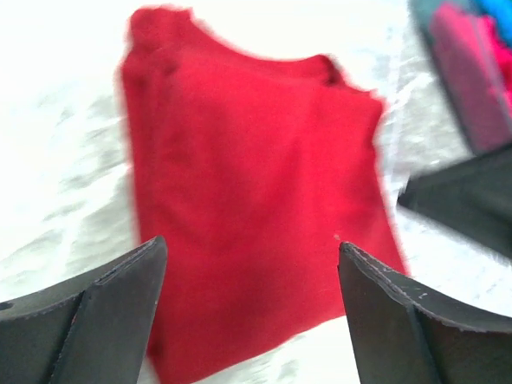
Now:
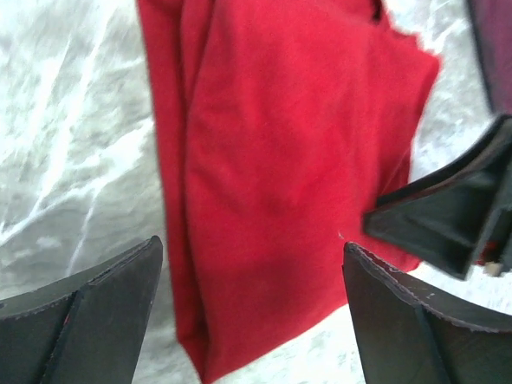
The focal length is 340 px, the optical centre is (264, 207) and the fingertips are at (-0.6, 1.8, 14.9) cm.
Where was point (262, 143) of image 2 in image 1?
[215, 181]
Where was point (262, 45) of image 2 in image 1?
[210, 104]
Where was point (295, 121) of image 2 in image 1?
[247, 166]
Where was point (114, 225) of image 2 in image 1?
[89, 251]
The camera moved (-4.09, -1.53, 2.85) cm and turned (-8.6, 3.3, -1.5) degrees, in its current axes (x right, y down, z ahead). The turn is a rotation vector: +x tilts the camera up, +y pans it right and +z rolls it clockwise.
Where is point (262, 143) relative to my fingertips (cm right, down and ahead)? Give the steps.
In image 1: (215, 181)
Lens distortion: small
Corrected for the turn = (215, 181) rotated by (8.6, -3.3, 1.5) degrees = (195, 127)
Disparity in x = 195 - 262 = -67 px
Pixels from centre = 195 - 264 = -69 px
Depth = (focal length * move right - pixels from centre * move ahead) / disparity = (340 * (-4.09) - (-69) * 2.85) / (-67) = (-1390.6 - (-196.65)) / (-67) = -1193.95 / (-67) = 17.8 cm
Right of the camera = (x - centre x) * depth / focal length = (262 - 264) * 17.8 / 340 = -0.1 cm
Down from the camera = (y - centre y) * depth / focal length = (143 - 207) * 17.8 / 340 = -3.4 cm
Offset = (right, down, depth) - fingertips = (-0.1, -3.4, 17.8) - (-0.6, 1.8, 14.9) = (0.5, -5.2, 2.9) cm
Would closing now pinch that exact spot? no
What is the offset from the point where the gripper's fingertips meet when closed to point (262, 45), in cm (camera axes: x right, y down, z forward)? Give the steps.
In image 1: (210, 104)
Lens distortion: small
Corrected for the turn = (210, 104) rotated by (8.6, -3.3, 1.5) degrees = (189, 42)
Disparity in x = 189 - 262 = -73 px
Pixels from centre = 189 - 264 = -75 px
Depth = (focal length * move right - pixels from centre * move ahead) / disparity = (340 * (-4.09) - (-75) * 2.85) / (-73) = (-1390.6 - (-213.75)) / (-73) = -1176.85 / (-73) = 16.1 cm
Right of the camera = (x - centre x) * depth / focal length = (262 - 264) * 16.1 / 340 = -0.1 cm
Down from the camera = (y - centre y) * depth / focal length = (45 - 207) * 16.1 / 340 = -7.7 cm
Offset = (right, down, depth) - fingertips = (-0.1, -7.7, 16.1) - (-0.6, 1.8, 14.9) = (0.5, -9.5, 1.2) cm
Would closing now pinch that exact spot? no
